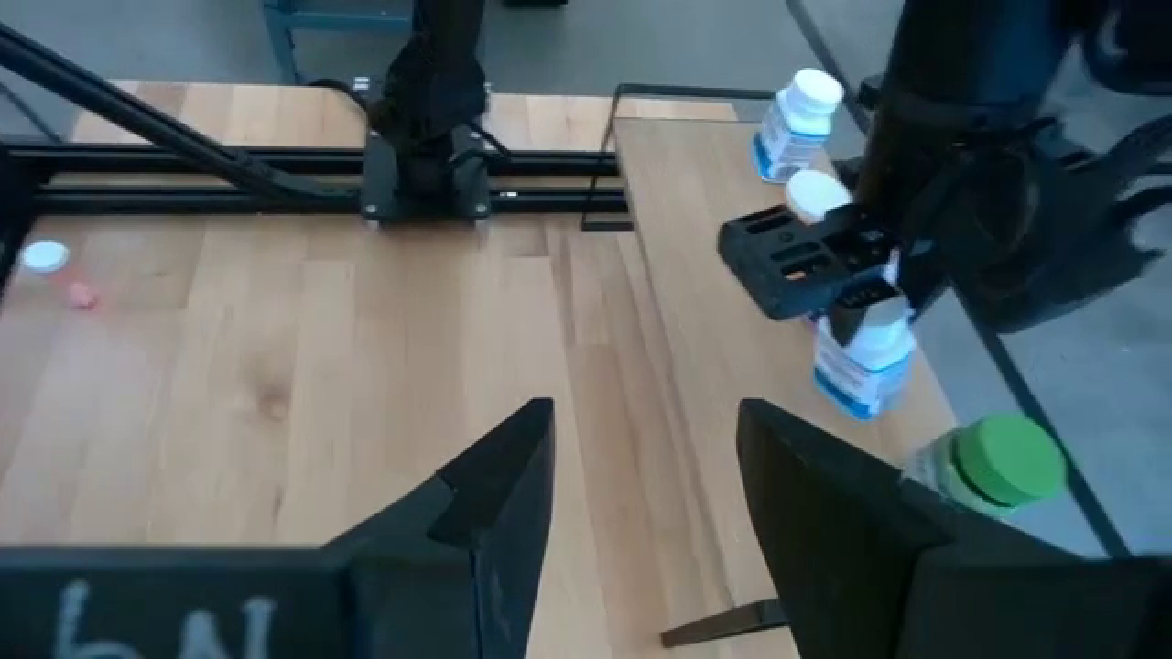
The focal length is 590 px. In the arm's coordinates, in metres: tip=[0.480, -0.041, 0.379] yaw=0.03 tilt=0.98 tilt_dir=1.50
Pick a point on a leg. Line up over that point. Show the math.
Leg: pixel (759, 615)
Where the gripper would land: (521, 652)
Offset right in the image ≈ 0.108 m
Offset up in the image ≈ 0.001 m
Image right, in the arm's axes = (cos(yaw), sin(yaw)) = (cos(0.03), sin(0.03)) = (1.000, 0.030)
Image up, in the arm's axes = (-sin(yaw), cos(yaw)) = (-0.030, 1.000)
Move = offset right * image right + offset up * image up = 0.108 * (1.000, 0.030) + 0.001 * (-0.030, 1.000) = (0.108, 0.004) m
Goal = tip + move = (0.480, -0.041) + (0.108, 0.004) = (0.588, -0.037) m
Length of the move = sqrt(0.108^2 + 0.004^2) = 0.108 m
Lined up to begin with (within 0.02 m)? 0.108 >= 0.02, so no
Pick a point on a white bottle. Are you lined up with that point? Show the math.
White bottle: pixel (795, 125)
Where the gripper would land: (521, 652)
Offset right in the image ≈ 0.184 m
Offset up in the image ≈ 0.354 m
Image right, in the arm's axes = (cos(yaw), sin(yaw)) = (cos(0.03), sin(0.03)) = (1.000, 0.030)
Image up, in the arm's axes = (-sin(yaw), cos(yaw)) = (-0.030, 1.000)
Move = offset right * image right + offset up * image up = 0.184 * (1.000, 0.030) + 0.354 * (-0.030, 1.000) = (0.173, 0.360) m
Goal = tip + move = (0.480, -0.041) + (0.173, 0.360) = (0.653, 0.319) m
Length of the move = sqrt(0.173^2 + 0.360^2) = 0.399 m
Lined up (within 0.02 m)? 0.399 >= 0.02, so no
